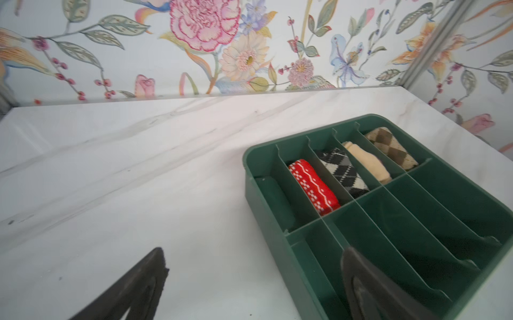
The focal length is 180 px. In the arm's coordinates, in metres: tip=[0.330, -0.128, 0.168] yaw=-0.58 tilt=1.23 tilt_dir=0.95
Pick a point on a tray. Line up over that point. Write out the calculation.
Tray: pixel (414, 219)
Where the gripper would land: (235, 303)
Error right in the picture ≈ 0.232 m
Error up in the picture ≈ 0.078 m
Picture right, in the arm's axes = (cos(yaw), sin(yaw)) = (cos(-0.58), sin(-0.58)) = (0.836, -0.548)
Picture up, in the arm's axes = (-sin(yaw), cos(yaw)) = (0.548, 0.836)
Move = error right × picture right + error up × picture up = 0.232 × (0.836, -0.548) + 0.078 × (0.548, 0.836) = (0.237, -0.062) m
Target = tip + move = (0.330, -0.128) + (0.237, -0.062) = (0.567, -0.190) m
Length of the move = √(0.237² + (-0.062)²) = 0.245 m
Lined up before moving (within 0.02 m)? 0.245 ≥ 0.02, so no
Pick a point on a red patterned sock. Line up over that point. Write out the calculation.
Red patterned sock: pixel (321, 196)
Where the gripper would land: (235, 303)
Error right in the picture ≈ 0.111 m
Error up in the picture ≈ 0.106 m
Picture right, in the arm's axes = (cos(yaw), sin(yaw)) = (cos(-0.58), sin(-0.58)) = (0.836, -0.548)
Picture up, in the arm's axes = (-sin(yaw), cos(yaw)) = (0.548, 0.836)
Move = error right × picture right + error up × picture up = 0.111 × (0.836, -0.548) + 0.106 × (0.548, 0.836) = (0.151, 0.028) m
Target = tip + move = (0.330, -0.128) + (0.151, 0.028) = (0.481, -0.100) m
Length of the move = √(0.151² + 0.028²) = 0.154 m
Lined up before moving (within 0.02 m)? 0.154 ≥ 0.02, so no
